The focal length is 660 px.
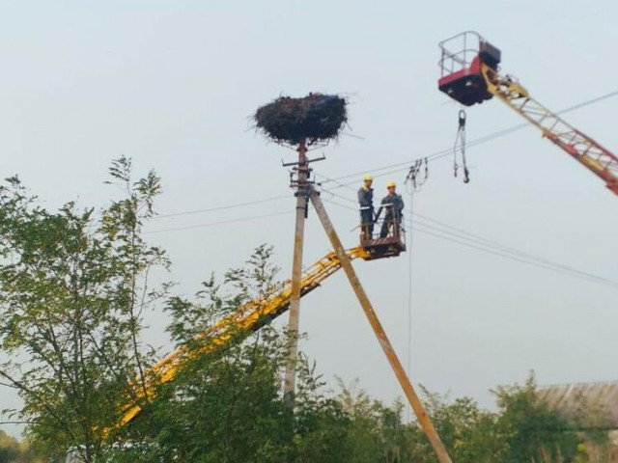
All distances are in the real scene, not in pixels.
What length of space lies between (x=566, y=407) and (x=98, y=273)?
2528 cm

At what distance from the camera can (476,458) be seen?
2131cm

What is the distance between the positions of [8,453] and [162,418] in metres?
39.3

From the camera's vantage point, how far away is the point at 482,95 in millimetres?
17844

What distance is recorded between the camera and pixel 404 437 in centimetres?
2348

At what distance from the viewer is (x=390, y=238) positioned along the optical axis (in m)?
16.8

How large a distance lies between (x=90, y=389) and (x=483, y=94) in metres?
12.6

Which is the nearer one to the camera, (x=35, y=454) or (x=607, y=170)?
(x=35, y=454)

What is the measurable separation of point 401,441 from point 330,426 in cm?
1268

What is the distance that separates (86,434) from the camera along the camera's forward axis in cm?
1052

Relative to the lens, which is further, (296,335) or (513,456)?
(513,456)

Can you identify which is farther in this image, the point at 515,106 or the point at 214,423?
the point at 515,106

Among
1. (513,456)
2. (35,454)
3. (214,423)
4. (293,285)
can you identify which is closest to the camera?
(214,423)

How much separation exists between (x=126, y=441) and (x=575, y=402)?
82.1ft

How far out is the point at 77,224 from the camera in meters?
11.1

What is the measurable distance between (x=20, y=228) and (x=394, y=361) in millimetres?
8635

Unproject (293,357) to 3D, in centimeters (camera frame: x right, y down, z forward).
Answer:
(-28, 218, 1138)

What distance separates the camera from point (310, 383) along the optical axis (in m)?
12.2

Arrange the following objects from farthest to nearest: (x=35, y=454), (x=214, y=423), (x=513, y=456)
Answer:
1. (x=513, y=456)
2. (x=35, y=454)
3. (x=214, y=423)

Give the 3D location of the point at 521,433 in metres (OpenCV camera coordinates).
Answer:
(8.85, 8.41, 27.39)

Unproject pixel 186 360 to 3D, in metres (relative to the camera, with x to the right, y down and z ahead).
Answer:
(-1.93, 2.03, 10.38)

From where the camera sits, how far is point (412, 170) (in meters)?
17.0

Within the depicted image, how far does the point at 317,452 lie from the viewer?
35.4 ft
